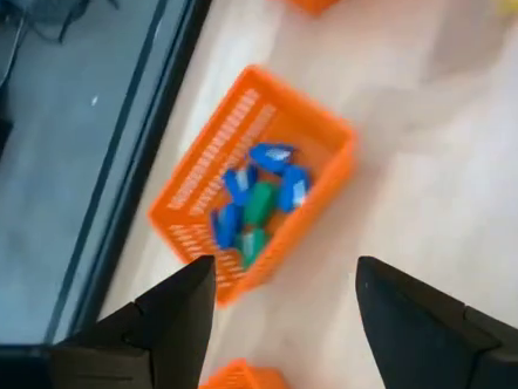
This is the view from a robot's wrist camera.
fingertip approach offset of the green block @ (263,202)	19.2 cm
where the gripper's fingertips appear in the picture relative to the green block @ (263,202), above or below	below
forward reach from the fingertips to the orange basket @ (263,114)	23.6 cm
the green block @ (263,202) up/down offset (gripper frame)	down by 4.5 cm
